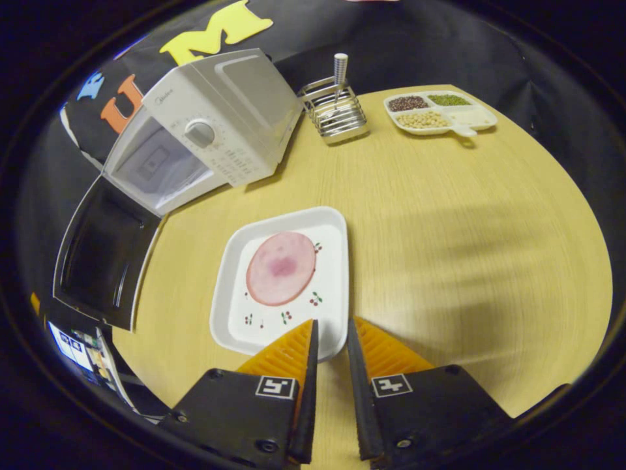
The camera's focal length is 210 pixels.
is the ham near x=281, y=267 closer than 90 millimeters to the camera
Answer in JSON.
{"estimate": false}

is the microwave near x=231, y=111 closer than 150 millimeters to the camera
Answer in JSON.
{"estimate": false}

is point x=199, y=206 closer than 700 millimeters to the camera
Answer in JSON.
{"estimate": true}

